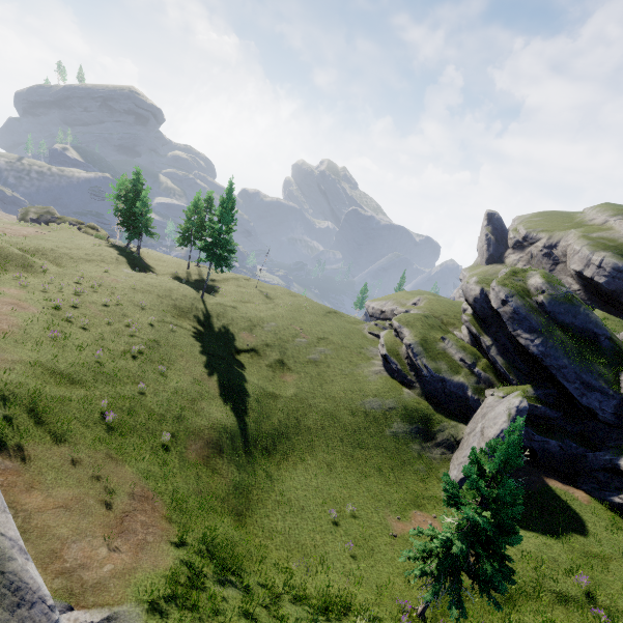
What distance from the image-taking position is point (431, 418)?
32.2m

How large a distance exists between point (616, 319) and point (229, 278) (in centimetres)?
5575

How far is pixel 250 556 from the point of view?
56.2ft

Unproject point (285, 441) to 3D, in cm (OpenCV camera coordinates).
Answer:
(-215, 1064, 2748)

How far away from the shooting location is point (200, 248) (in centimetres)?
4021

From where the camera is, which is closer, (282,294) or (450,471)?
(450,471)

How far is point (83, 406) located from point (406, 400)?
27049mm

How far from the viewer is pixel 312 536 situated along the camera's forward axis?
20038 millimetres

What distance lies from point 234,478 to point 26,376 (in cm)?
1294

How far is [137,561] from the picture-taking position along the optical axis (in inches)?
486

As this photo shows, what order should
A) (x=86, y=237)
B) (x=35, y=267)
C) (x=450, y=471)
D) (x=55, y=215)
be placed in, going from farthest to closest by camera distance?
(x=55, y=215) > (x=86, y=237) > (x=35, y=267) > (x=450, y=471)

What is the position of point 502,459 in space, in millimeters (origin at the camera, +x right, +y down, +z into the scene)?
(7508, 5833, 13145)

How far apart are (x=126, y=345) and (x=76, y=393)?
833cm

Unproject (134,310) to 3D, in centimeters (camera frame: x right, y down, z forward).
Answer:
(-1735, -12, 3251)

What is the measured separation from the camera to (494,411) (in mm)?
27149

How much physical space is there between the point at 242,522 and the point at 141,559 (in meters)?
7.97

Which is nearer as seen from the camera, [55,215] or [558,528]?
[558,528]

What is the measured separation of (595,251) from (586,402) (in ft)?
104

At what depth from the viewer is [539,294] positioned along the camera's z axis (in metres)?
32.0

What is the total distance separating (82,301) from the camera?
29.7m

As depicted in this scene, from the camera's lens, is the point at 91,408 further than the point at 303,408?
No

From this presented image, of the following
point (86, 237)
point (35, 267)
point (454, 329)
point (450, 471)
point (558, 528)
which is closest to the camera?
point (558, 528)

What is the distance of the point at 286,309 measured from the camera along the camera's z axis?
5086 cm
